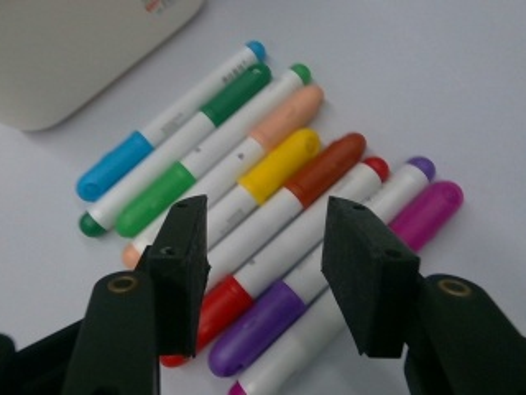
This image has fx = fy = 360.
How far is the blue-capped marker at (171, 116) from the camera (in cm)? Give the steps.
True span ≈ 13.6 cm
Edge pixels: (79, 195), (260, 42)
Apparent span = √((260 − 79)² + (195 − 42)²) = 237 px
Distance from the camera = focal length × true span ÷ apparent span = 360 × 13.6 ÷ 237 = 20.7 cm
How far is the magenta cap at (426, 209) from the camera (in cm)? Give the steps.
True span ≈ 1.6 cm
Edge pixels: (415, 198), (441, 225)
Apparent span = √((441 − 415)² + (225 − 198)²) = 37 px
Distance from the camera = focal length × true span ÷ apparent span = 360 × 1.6 ÷ 37 = 15.6 cm
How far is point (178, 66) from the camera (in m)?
0.232
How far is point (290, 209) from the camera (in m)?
0.171
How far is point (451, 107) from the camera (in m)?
0.190
